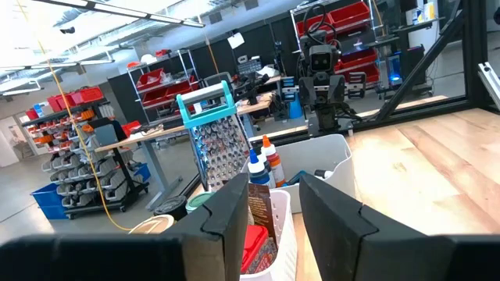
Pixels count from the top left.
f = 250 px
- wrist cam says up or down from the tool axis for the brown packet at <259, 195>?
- down
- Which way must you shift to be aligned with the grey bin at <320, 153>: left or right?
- right
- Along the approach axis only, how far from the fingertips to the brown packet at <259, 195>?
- about 16.1 cm
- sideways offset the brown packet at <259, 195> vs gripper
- left 0.2 cm
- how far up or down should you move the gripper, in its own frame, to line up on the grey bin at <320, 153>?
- down 14.4 cm
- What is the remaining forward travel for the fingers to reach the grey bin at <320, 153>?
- about 39.0 cm
